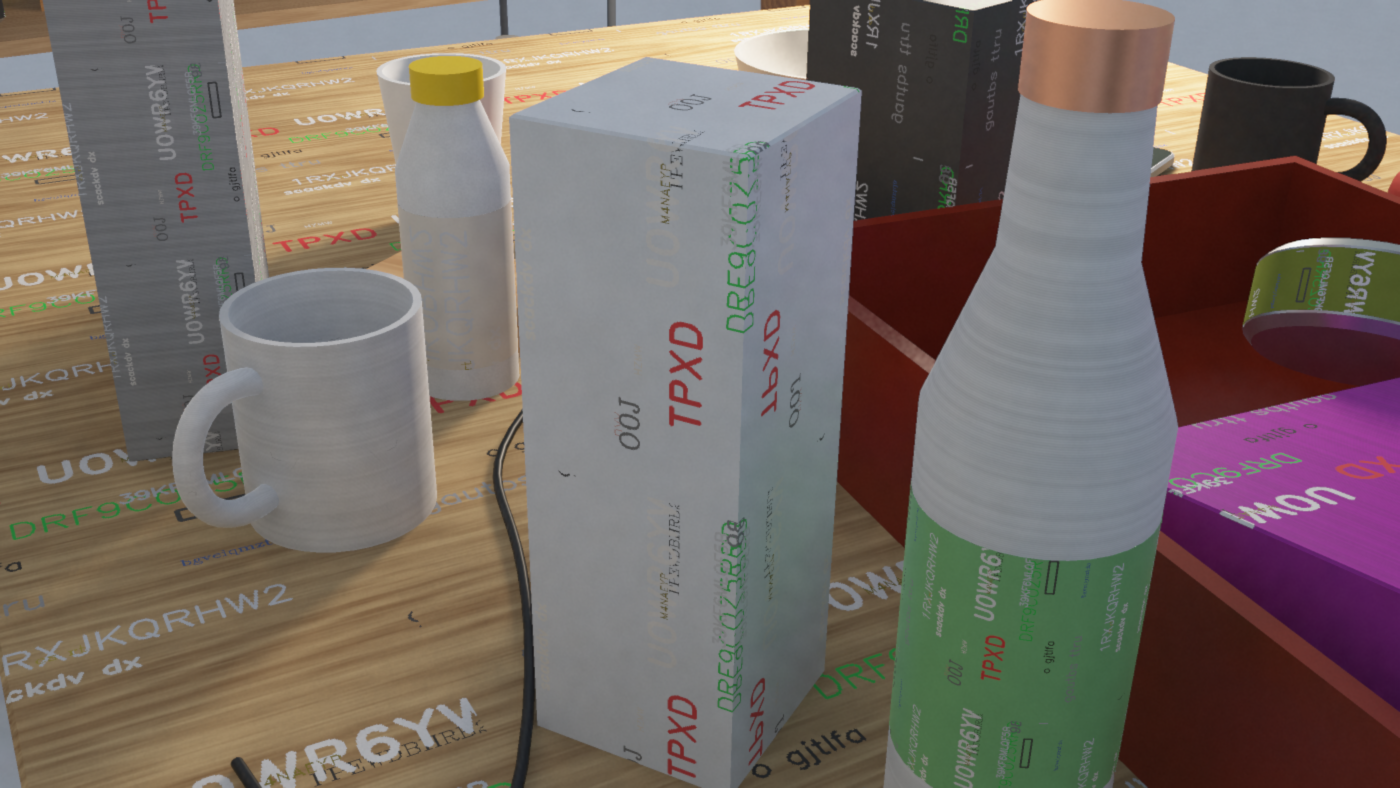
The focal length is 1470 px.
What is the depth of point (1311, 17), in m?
5.005
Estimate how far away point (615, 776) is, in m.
0.434
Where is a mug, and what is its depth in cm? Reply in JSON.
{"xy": [1276, 115], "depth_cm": 85.2}
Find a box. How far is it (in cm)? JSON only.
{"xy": [682, 402], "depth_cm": 37.6}
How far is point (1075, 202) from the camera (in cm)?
30.9
